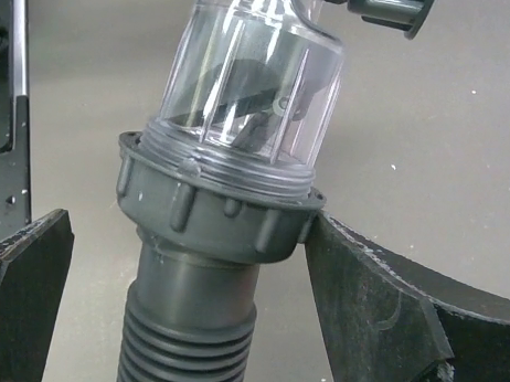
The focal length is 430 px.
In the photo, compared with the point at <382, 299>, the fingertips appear higher.
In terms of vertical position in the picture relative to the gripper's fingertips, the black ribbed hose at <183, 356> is further down.
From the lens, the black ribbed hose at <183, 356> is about 12.4 centimeters away.
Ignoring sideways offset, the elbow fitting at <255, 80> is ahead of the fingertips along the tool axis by 0.9 centimeters.
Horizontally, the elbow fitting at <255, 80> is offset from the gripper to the right.
